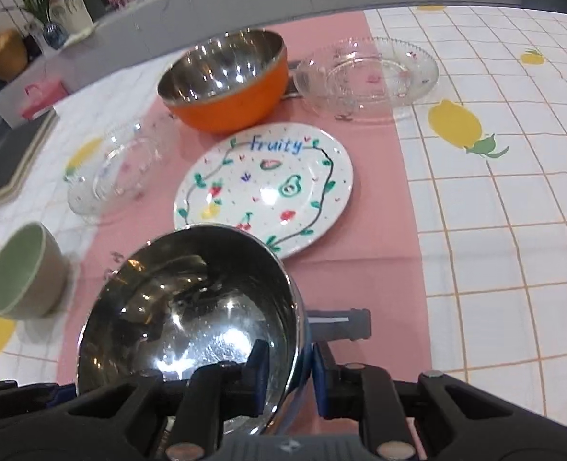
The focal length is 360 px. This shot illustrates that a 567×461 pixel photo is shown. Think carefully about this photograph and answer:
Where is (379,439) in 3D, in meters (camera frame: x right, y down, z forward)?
(0.018, 0.039, 0.058)

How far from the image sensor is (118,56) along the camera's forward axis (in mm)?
1495

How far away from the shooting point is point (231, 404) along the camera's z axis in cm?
8.7

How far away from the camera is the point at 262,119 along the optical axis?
0.311 m

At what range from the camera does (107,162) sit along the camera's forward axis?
371mm

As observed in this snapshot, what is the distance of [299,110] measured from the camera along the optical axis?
0.328 metres

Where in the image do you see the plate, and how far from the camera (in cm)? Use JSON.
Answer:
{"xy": [264, 190], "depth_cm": 27.3}

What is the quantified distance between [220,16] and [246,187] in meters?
1.442

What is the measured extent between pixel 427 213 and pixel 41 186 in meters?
0.465

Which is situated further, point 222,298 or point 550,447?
point 222,298

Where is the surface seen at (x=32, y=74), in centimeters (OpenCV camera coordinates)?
(-137.8, -90.0, 149.8)

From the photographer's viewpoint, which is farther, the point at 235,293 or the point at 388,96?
the point at 388,96

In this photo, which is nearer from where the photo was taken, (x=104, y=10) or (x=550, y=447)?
(x=550, y=447)

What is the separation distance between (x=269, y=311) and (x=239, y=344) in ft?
0.080

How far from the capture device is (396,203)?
0.243 m

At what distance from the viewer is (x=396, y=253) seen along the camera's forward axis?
0.725ft

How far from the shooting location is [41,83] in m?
1.541

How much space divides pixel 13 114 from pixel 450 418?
98.68 inches
